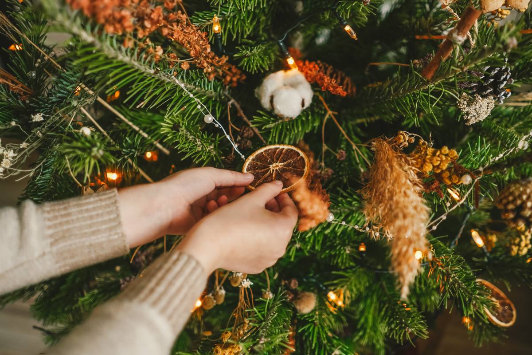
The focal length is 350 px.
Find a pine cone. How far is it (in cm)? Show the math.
Position in the image: (493, 83)
Edge pixels: (471, 92), (510, 74)
Size in the image = √((510 - 471)² + (92 - 74)²) = 43 px
Physical size ≈ 4.7 cm
Distance from the camera = focal length × physical size / size in the image = 350 × 4.7 / 43 = 38.3 cm
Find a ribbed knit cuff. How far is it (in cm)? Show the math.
Position in the image: (84, 230)
Edge pixels: (49, 240), (119, 218)
Size in the image = √((119 - 49)² + (240 - 218)²) = 73 px
Physical size ≈ 7.2 cm
Distance from the camera = focal length × physical size / size in the image = 350 × 7.2 / 73 = 34.5 cm
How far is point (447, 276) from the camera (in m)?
0.40
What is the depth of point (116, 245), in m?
0.35
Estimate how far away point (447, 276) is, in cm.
39.7
